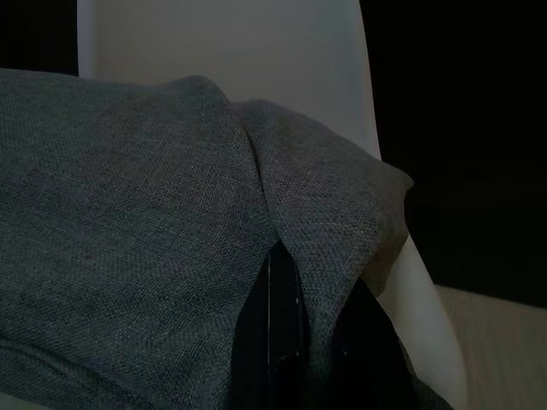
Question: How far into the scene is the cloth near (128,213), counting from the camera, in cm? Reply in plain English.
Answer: In this image, the depth of the cloth near (128,213) is roughly 11.4 cm.

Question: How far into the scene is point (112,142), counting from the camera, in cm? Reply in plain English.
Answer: The depth of point (112,142) is 12.9 cm.

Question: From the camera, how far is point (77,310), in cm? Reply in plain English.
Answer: Measured from the camera, point (77,310) is 9.9 cm away.

